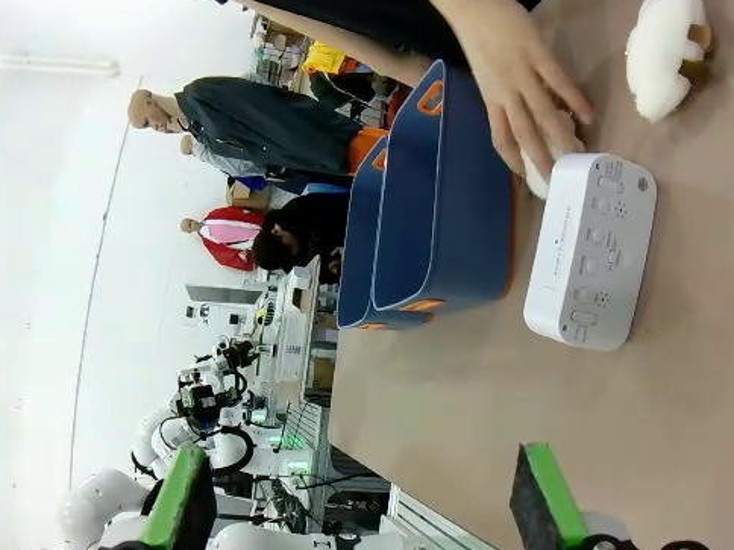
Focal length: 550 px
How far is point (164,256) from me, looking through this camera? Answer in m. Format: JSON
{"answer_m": 4.796}
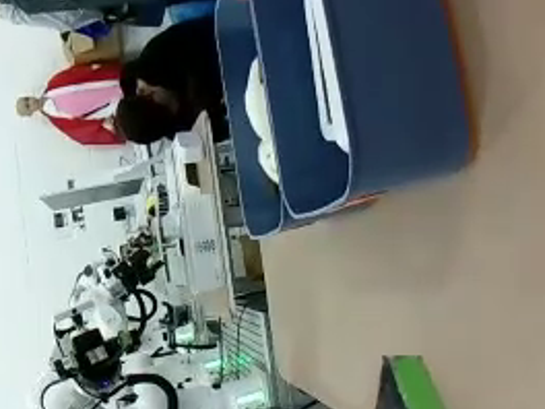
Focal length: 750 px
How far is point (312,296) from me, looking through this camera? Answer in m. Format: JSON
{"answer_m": 0.978}
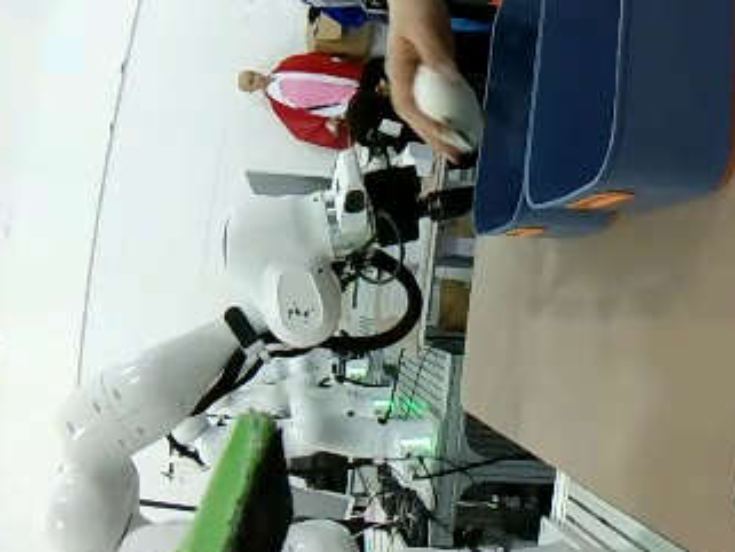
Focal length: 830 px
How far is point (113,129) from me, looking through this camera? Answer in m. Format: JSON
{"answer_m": 4.732}
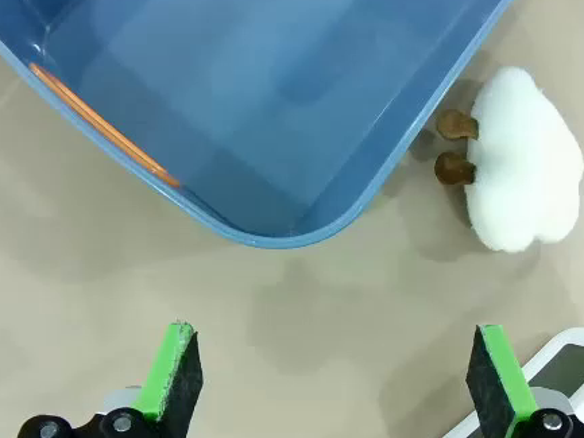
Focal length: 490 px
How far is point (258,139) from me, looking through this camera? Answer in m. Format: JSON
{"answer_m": 0.255}
